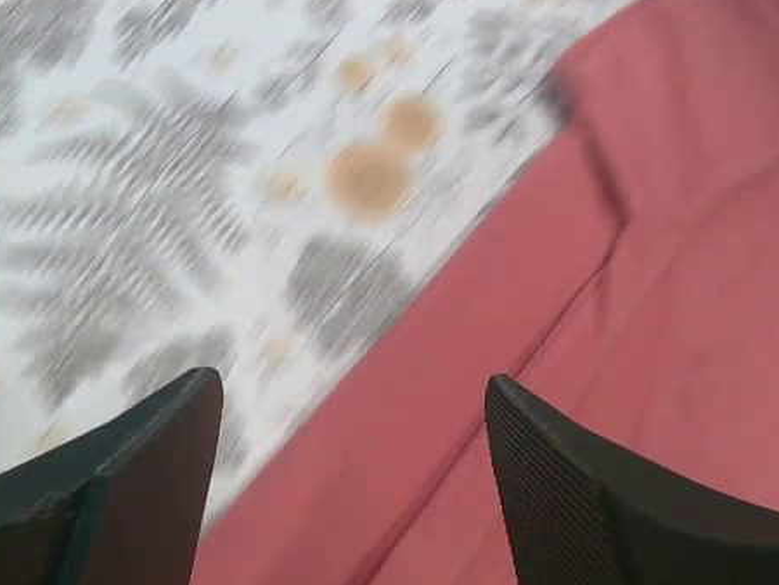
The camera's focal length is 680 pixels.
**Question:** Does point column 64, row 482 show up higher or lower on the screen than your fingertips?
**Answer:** lower

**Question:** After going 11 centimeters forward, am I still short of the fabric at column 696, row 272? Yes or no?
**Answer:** yes

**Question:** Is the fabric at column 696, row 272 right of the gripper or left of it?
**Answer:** right

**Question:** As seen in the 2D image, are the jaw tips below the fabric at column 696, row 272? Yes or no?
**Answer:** yes

